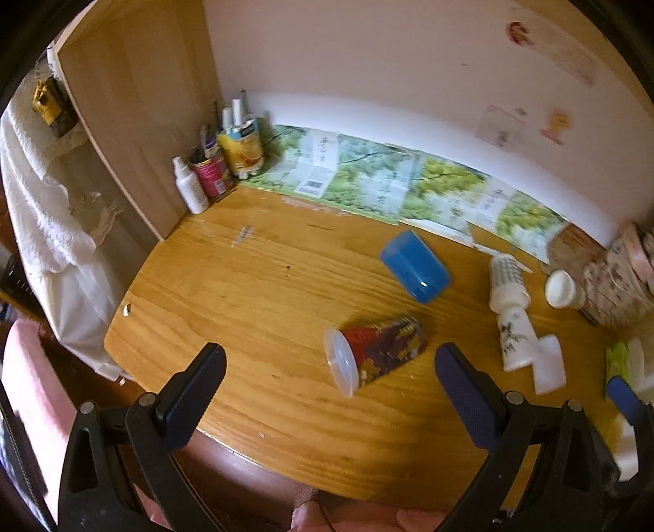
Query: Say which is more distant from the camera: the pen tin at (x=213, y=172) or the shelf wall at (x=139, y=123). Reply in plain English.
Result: That's the pen tin.
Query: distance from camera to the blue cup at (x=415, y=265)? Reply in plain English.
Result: About 13.6 inches from the camera.
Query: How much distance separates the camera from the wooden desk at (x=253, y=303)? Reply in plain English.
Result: Close to 14.6 inches.
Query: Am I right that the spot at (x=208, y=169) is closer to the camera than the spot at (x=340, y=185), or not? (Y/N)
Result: Y
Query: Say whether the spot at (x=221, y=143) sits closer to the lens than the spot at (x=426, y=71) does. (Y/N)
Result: N
